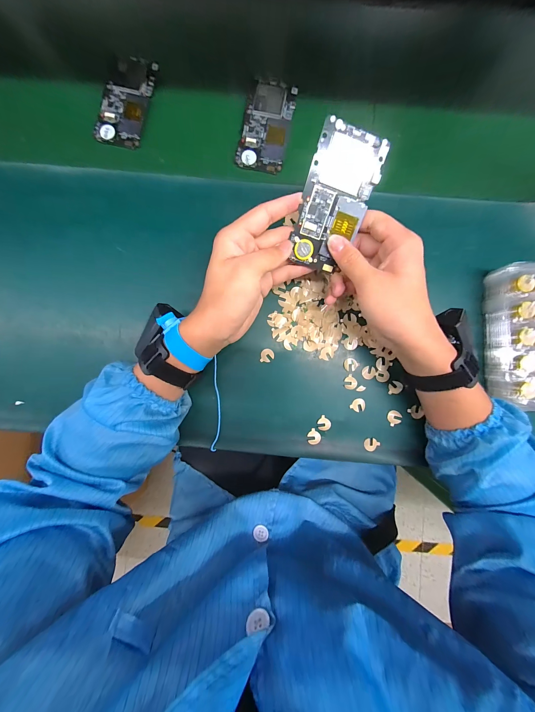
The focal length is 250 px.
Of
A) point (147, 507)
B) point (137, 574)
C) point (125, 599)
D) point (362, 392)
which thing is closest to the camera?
point (125, 599)

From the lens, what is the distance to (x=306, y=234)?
0.264 meters

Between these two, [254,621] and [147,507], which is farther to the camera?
[147,507]

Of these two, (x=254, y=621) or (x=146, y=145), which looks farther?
(x=146, y=145)

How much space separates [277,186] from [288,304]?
0.538 feet

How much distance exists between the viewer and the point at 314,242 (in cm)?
26.8

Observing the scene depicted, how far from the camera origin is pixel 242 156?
0.343 meters

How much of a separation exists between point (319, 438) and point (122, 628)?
0.246m

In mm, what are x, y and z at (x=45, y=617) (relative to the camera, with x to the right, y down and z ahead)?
(-162, 191, 183)

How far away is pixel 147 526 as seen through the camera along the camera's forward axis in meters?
1.039

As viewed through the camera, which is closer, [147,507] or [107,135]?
[107,135]

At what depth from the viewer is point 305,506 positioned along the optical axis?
15.14 inches

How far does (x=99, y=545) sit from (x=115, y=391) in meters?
0.155

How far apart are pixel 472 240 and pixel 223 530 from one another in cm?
47.5

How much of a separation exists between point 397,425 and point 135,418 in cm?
31.5

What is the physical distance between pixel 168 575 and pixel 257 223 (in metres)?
0.339

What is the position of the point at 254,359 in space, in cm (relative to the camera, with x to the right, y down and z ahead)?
(-1.8, 0.4, 33.5)

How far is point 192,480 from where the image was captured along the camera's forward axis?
468 mm

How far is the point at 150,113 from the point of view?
1.127ft

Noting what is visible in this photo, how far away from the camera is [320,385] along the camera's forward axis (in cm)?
33.4

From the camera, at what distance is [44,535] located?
0.221 meters

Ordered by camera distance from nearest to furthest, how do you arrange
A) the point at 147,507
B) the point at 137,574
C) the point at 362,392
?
the point at 137,574
the point at 362,392
the point at 147,507

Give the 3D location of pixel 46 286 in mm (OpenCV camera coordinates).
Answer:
(-297, -94, 337)
